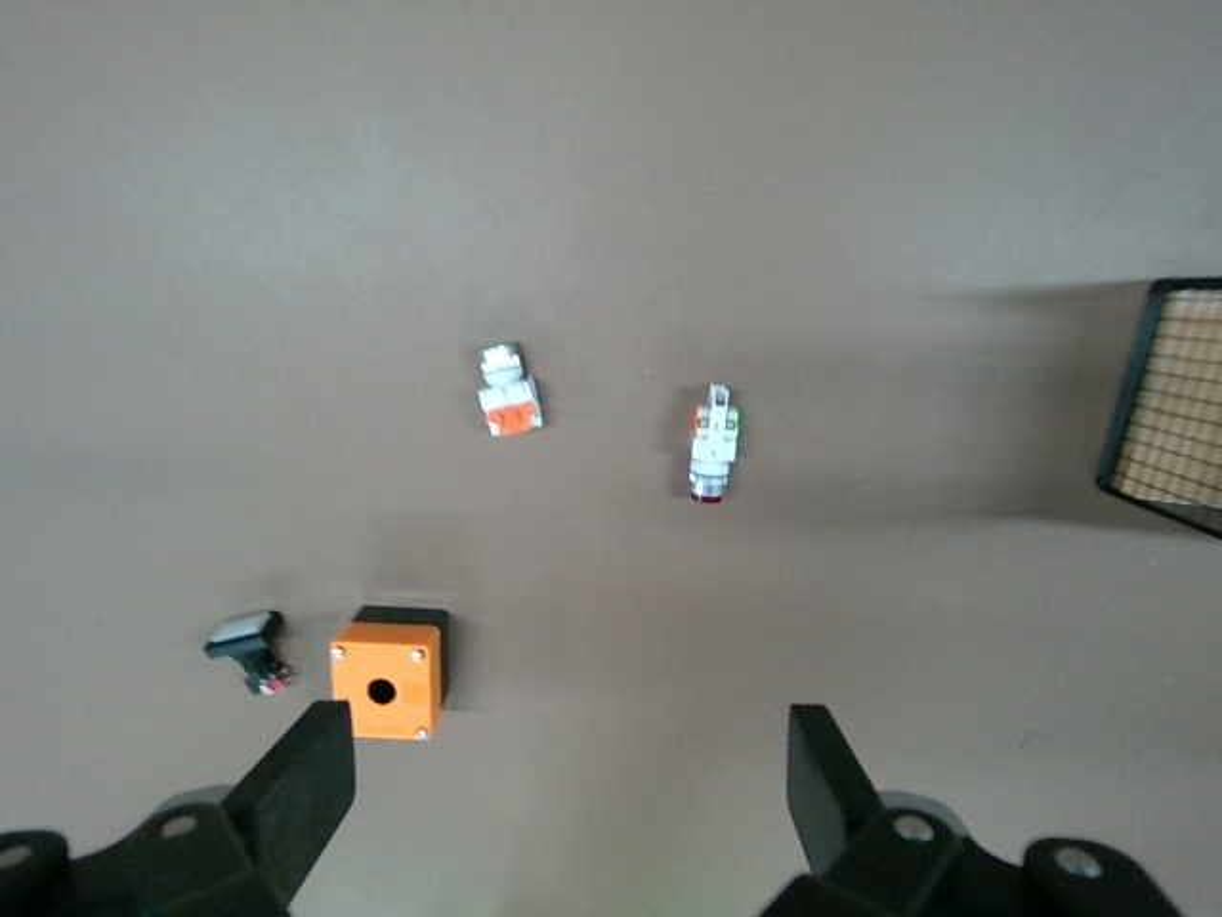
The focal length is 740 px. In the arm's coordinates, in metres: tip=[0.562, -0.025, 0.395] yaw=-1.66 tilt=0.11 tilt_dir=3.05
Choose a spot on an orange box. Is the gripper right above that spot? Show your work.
Orange box: at (388, 658)
Where the gripper would land: (603, 444)
Gap right in the picture: about -0.157 m
Gap up in the picture: about -0.144 m
Picture right, in the arm's axes = (cos(yaw), sin(yaw)) = (cos(-1.66), sin(-1.66)) = (-0.089, -0.996)
Picture up, in the arm's axes = (-sin(yaw), cos(yaw)) = (0.996, -0.089)
Move = gap right * picture right + gap up * picture up = -0.157 * (-0.089, -0.996) + (-0.144) * (0.996, -0.089) = (-0.129, 0.169) m
New position = tip + move = (0.562, -0.025) + (-0.129, 0.169) = (0.433, 0.144) m
Distance to move = sqrt((-0.129)^2 + 0.169^2) = 0.213 m
Lined up (within 0.02 m)? 0.213 >= 0.02, so no
